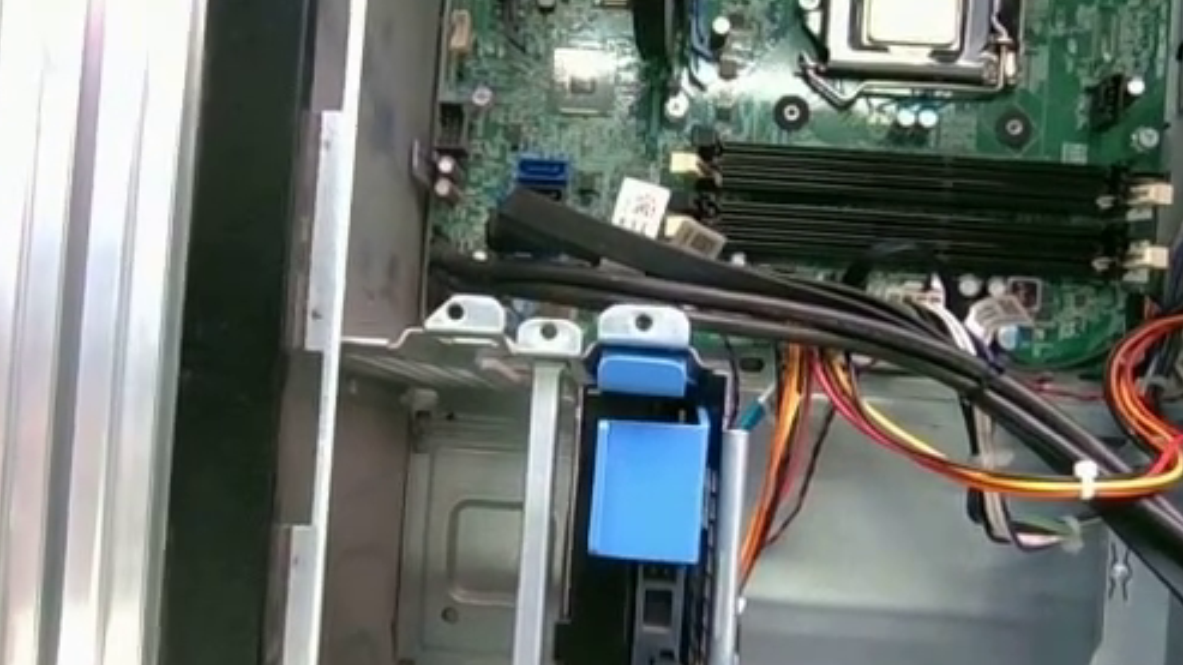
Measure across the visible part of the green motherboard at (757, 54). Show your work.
True size ≈ 24.6 cm
Opposite edges: (445, 54), (1172, 54)
Size in the image = 1172 - 445 = 727 px
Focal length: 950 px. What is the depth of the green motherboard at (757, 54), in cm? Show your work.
Depth = focal length · true size / size in the image = 950 · 24.6 / 727 = 32.1 cm
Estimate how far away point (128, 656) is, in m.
0.345
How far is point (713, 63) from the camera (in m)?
0.321
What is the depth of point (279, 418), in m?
0.166
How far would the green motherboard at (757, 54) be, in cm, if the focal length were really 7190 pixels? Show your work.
Depth = focal length · true size / size in the image = 7190 · 24.6 / 727 = 243.3 cm
